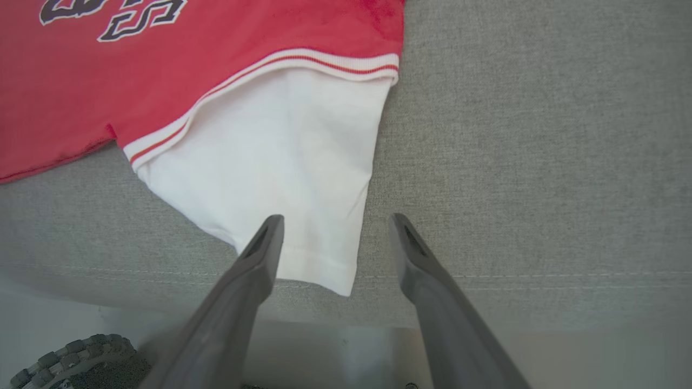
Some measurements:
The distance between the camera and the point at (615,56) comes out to 12.1 cm.
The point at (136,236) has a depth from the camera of 16.7 cm.
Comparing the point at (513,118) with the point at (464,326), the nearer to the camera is the point at (464,326).
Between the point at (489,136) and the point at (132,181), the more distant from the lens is the point at (132,181).
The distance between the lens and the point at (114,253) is 17.3 cm.
